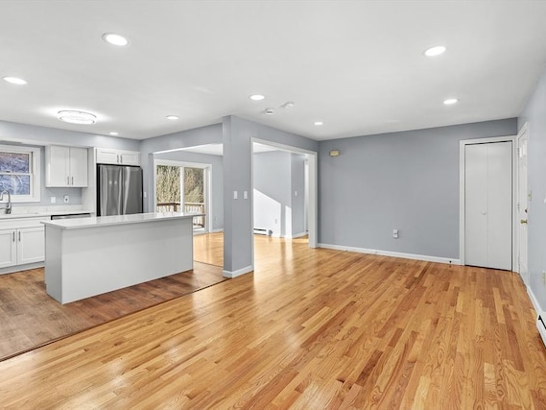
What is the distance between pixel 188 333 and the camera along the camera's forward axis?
2.67 m

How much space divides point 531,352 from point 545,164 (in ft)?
5.31

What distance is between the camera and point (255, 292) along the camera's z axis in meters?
3.80

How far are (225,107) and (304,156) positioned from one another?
15.6 ft

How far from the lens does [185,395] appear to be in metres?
1.86

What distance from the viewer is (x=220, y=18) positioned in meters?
2.00

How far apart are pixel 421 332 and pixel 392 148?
3.89 metres

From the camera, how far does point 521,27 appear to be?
2.19 m

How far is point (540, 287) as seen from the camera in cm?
303

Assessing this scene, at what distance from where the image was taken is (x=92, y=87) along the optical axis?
10.7 feet

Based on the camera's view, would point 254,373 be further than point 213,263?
No

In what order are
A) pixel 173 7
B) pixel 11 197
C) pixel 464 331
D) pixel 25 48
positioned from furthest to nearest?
pixel 11 197
pixel 464 331
pixel 25 48
pixel 173 7

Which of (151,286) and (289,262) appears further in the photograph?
(289,262)

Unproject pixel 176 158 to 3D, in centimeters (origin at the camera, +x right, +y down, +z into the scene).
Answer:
(-257, -121, 791)

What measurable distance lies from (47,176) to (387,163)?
6318mm

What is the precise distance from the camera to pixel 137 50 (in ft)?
7.92

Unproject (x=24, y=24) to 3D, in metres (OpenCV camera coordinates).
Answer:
(-1.70, -1.24, 2.02)

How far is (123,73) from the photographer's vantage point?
113 inches

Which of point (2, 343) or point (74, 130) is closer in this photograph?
point (2, 343)

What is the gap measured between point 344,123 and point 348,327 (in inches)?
134

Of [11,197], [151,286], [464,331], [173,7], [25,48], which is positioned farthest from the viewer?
[11,197]

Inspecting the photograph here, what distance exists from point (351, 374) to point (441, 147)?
456cm

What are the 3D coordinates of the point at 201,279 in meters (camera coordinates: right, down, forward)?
(-1.02, 1.07, 4.31)
